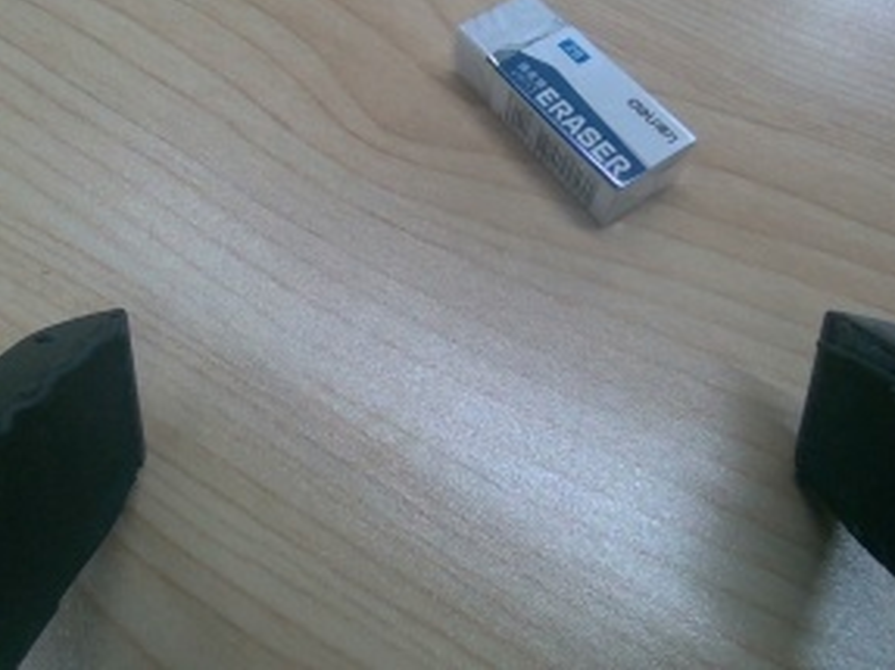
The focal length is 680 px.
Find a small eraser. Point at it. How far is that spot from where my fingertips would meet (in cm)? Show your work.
Where the fingertips would meet: pixel (461, 334), depth ≈ 11.2 cm
Small eraser: pixel (609, 138), depth ≈ 10.9 cm
Forward = object depth - fingertip depth = 10.9 - 11.2 = -0.3 cm
Right of the fingertips ≈ 2.4 cm
Down from the fingertips ≈ -3.2 cm
Total distance = sqrt(forward^2 + right^2 + down^2) = sqrt((-0.3)^2 + 2.4^2 + (-3.2)^2) = 4.0 cm
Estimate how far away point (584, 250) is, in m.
0.112
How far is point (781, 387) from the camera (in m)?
0.102
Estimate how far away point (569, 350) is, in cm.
10.4
